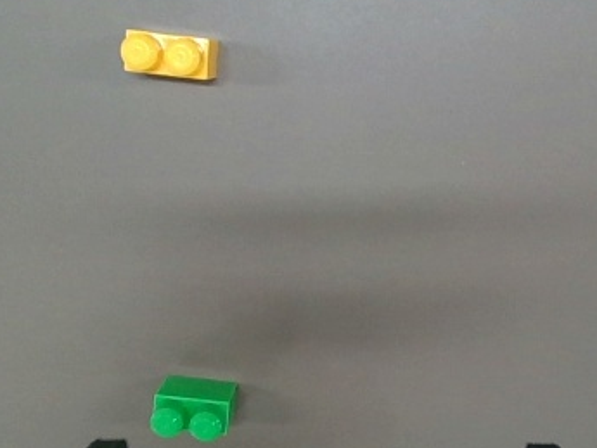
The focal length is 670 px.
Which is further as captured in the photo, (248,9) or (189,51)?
(248,9)

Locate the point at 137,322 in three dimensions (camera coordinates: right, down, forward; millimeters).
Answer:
(-138, 85, 602)

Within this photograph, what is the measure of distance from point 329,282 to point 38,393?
27.8 cm

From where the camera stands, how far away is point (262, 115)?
553mm

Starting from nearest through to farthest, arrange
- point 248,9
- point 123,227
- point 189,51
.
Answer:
point 189,51 < point 248,9 < point 123,227

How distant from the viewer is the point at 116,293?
0.597 m

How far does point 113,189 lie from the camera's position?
0.576 meters

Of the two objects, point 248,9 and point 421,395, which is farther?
point 421,395

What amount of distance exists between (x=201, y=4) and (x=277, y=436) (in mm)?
380

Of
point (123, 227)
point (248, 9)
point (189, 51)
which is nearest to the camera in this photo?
point (189, 51)

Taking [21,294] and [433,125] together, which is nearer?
[433,125]

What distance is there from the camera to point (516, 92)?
532 millimetres

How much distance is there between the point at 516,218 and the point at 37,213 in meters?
0.404

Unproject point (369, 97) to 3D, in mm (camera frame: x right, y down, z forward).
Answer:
(58, -103, 543)

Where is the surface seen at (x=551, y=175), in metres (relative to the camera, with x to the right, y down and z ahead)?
(0.213, -0.041, 0.545)

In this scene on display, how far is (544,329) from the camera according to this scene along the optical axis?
57.5 centimetres

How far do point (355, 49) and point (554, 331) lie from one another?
300mm

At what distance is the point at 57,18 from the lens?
0.548 meters

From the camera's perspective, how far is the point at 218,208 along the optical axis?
22.57 inches

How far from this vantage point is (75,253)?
592 millimetres

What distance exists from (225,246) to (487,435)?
0.291 m

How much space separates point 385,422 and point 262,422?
0.363 feet

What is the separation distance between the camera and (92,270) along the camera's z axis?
1.949 feet
